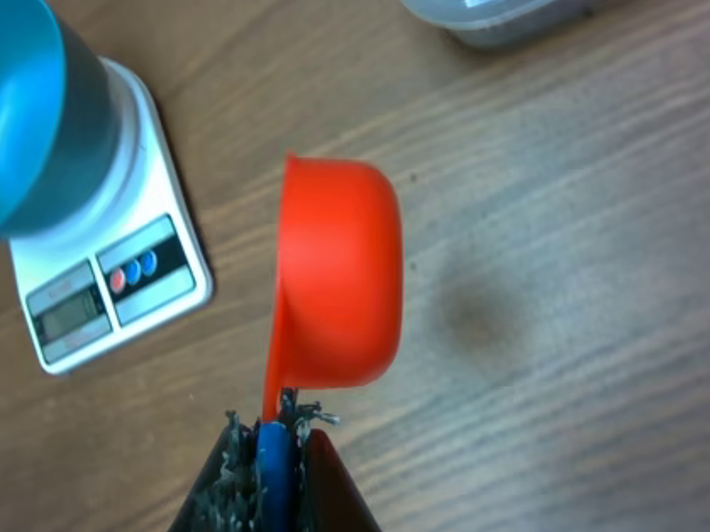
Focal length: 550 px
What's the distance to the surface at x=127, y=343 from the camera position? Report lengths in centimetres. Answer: 37.1 cm
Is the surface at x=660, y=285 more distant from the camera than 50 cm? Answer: nope
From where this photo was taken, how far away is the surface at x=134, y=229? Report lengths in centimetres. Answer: 35.6 cm
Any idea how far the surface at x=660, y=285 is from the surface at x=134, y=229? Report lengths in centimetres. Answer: 30.3 cm
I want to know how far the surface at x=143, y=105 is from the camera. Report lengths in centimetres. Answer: 36.7 cm
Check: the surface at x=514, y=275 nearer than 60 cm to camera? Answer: yep
